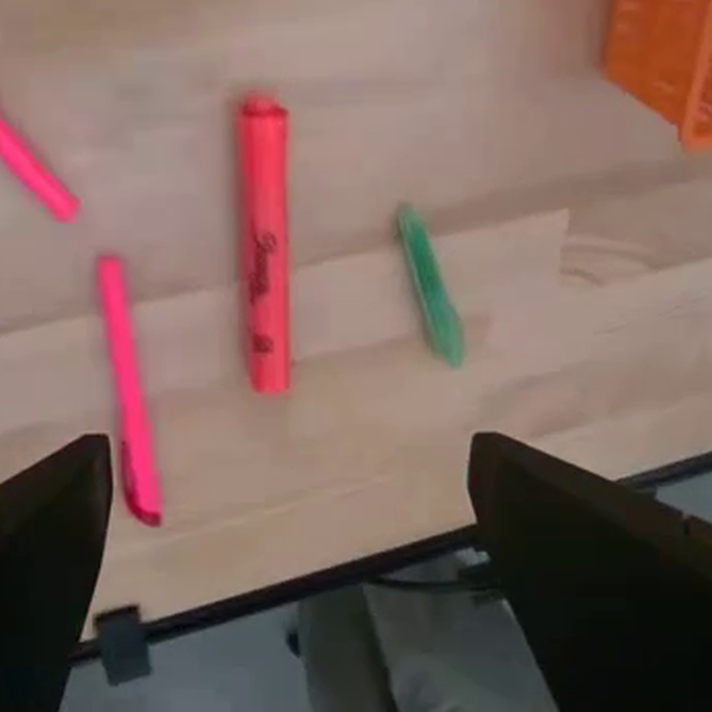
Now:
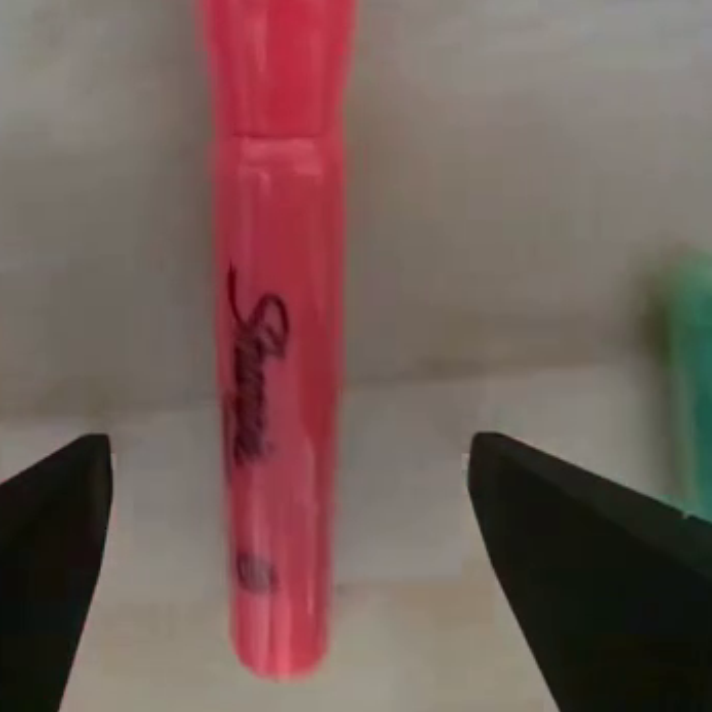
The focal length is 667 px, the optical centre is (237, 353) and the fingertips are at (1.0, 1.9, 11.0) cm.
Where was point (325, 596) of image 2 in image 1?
[290, 359]
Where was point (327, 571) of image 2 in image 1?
[289, 348]
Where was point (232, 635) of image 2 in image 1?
[250, 379]
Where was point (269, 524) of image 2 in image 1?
[270, 322]
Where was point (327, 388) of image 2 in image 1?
[287, 266]
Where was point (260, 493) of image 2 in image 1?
[266, 308]
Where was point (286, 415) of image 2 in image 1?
[272, 276]
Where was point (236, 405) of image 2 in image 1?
[255, 275]
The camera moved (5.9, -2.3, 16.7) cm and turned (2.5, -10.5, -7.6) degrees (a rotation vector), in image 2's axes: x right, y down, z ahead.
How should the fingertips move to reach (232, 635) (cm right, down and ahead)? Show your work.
Match in image 1: (250, 379)
Lens distortion: small
With the camera's turn undone = (250, 379) rotated by (-2.5, 10.5, 7.6) degrees = (368, 419)
Disparity in y = 419 − 635 = -216 px
Pixels from centre = 419 − 353 = 66 px
Depth = (focal length × move down − pixels from centre × move ahead) ÷ disparity = (667 × (-2.3) − 66 × 16.7) ÷ (-216) = (-1534.1 − 1102.2) ÷ (-216) = -2636.3 ÷ (-216) = 12.2 cm
Right of the camera = (x − centre x) × depth ÷ focal length = (232 − 237) × 12.2 ÷ 667 = -0.1 cm
Down from the camera = (y − centre y) × depth ÷ focal length = (635 − 353) × 12.2 ÷ 667 = 5.2 cm
From the fingertips = (right, down, depth) − fingertips = (-0.1, 5.2, 12.2) − (1.0, 1.9, 11.0) = (-1.1, 3.3, 1.2) cm
Between the fingers? no
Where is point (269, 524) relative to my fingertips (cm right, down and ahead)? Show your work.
Match in image 1: (270, 322)
Lens distortion: small
With the camera's turn undone = (270, 322) rotated by (-2.5, 10.5, 7.6) degrees = (397, 364)
Disparity in y = 364 − 524 = -160 px
Pixels from centre = 364 − 353 = 11 px
Depth = (focal length × move down − pixels from centre × move ahead) ÷ disparity = (667 × (-2.3) − 11 × 16.7) ÷ (-160) = (-1534.1 − 183.7) ÷ (-160) = -1717.8 ÷ (-160) = 10.7 cm
Right of the camera = (x − centre x) × depth ÷ focal length = (269 − 237) × 10.7 ÷ 667 = 0.5 cm
Down from the camera = (y − centre y) × depth ÷ focal length = (524 − 353) × 10.7 ÷ 667 = 2.7 cm
From the fingertips = (right, down, depth) − fingertips = (0.5, 2.7, 10.7) − (1.0, 1.9, 11.0) = (-0.5, 0.8, -0.3) cm
Between the fingers? yes
